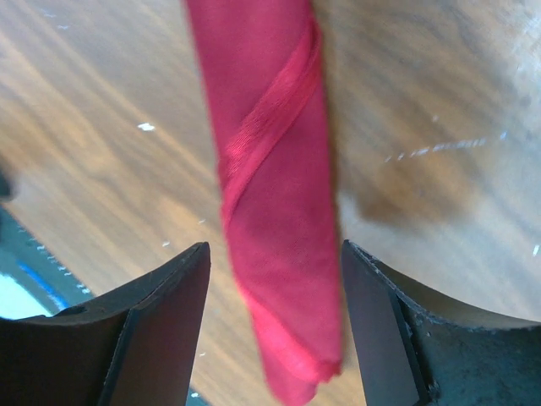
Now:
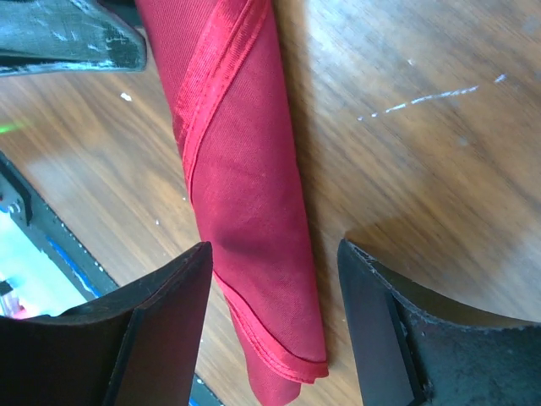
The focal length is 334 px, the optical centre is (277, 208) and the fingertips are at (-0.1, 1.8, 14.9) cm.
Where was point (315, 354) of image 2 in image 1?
[336, 356]
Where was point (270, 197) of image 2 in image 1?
[304, 223]
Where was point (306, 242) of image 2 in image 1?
[333, 259]
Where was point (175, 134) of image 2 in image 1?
[220, 169]
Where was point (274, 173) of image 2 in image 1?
[309, 205]
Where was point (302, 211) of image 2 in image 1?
[331, 234]
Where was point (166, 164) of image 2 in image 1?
[184, 190]
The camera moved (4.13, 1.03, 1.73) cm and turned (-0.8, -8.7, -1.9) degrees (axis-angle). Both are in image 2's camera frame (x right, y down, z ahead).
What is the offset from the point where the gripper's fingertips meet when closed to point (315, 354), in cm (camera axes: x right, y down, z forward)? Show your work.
In image 1: (336, 356)
Lens distortion: small
With the camera's turn undone = (336, 356) rotated by (0.8, 8.7, 1.9) degrees = (384, 359)
Parallax in x = 384 - 315 = 69 px
Pixels from centre = 384 - 277 = 107 px
Depth = (focal length * move right - pixels from centre * move ahead) / parallax = (334 * 4.13 - 107 * 1.73) / 69 = (1379.42 - 185.11) / 69 = 1194.31 / 69 = 17.3 cm
Right of the camera = (x - centre x) * depth / focal length = (315 - 277) * 17.3 / 334 = 2.0 cm
Down from the camera = (y - centre y) * depth / focal length = (354 - 208) * 17.3 / 334 = 7.6 cm
From the fingertips = (right, down, depth) - fingertips = (2.0, 7.6, 17.3) - (-0.1, 1.8, 14.9) = (2.1, 5.8, 2.4) cm
If I closed now, would that point be between the fingertips? no
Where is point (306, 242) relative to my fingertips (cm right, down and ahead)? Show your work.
In image 1: (333, 259)
Lens distortion: small
With the camera's turn undone = (333, 259) rotated by (0.8, 8.7, 1.9) degrees = (385, 259)
Parallax in x = 385 - 306 = 79 px
Pixels from centre = 385 - 277 = 108 px
Depth = (focal length * move right - pixels from centre * move ahead) / parallax = (334 * 4.13 - 108 * 1.73) / 79 = (1379.42 - 186.84) / 79 = 1192.58 / 79 = 15.1 cm
Right of the camera = (x - centre x) * depth / focal length = (306 - 277) * 15.1 / 334 = 1.3 cm
Down from the camera = (y - centre y) * depth / focal length = (242 - 208) * 15.1 / 334 = 1.5 cm
From the fingertips = (right, down, depth) - fingertips = (1.3, 1.5, 15.1) - (-0.1, 1.8, 14.9) = (1.4, -0.3, 0.2) cm
If I closed now, would that point be between the fingertips? yes
